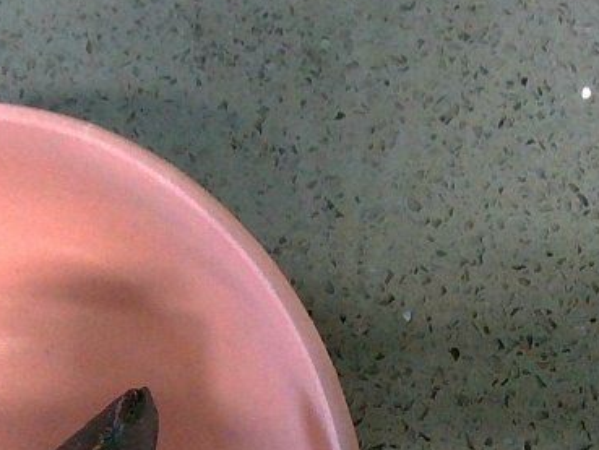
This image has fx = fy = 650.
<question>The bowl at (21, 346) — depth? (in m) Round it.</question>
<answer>0.14m.</answer>
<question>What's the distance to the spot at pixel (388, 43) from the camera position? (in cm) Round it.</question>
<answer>17cm.</answer>
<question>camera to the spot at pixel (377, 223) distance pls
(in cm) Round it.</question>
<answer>15cm.</answer>
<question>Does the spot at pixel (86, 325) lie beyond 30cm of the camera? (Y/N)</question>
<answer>N.</answer>
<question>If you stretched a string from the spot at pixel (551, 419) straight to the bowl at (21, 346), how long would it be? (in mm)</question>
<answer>117mm.</answer>
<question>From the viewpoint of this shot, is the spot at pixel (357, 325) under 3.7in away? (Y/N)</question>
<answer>N.</answer>
